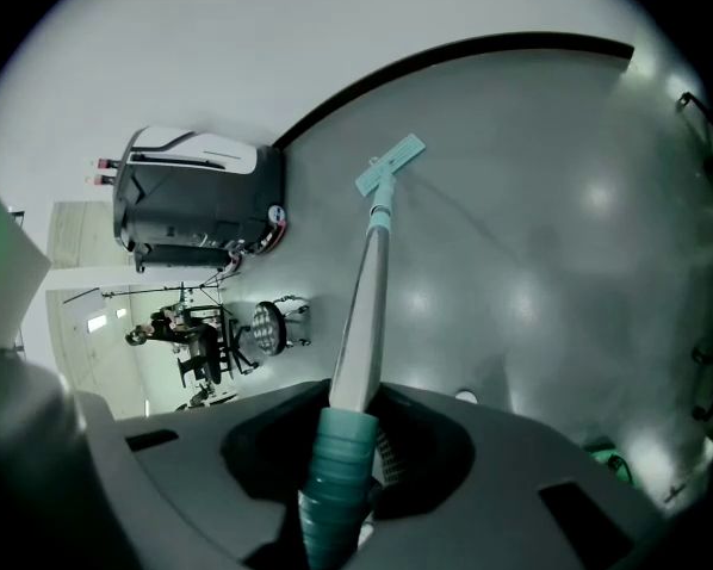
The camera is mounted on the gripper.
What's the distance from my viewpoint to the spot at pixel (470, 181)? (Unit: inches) About 22.4 inches
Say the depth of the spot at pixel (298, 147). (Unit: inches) About 43.0 inches
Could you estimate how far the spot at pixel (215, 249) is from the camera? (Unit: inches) About 58.1 inches
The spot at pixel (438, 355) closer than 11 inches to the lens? No
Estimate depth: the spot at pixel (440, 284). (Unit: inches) About 25.8 inches
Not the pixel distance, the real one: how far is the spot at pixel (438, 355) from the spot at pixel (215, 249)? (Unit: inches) About 78.8 inches
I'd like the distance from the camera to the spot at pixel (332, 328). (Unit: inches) About 38.0 inches
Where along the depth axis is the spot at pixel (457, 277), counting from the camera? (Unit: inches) About 24.5 inches
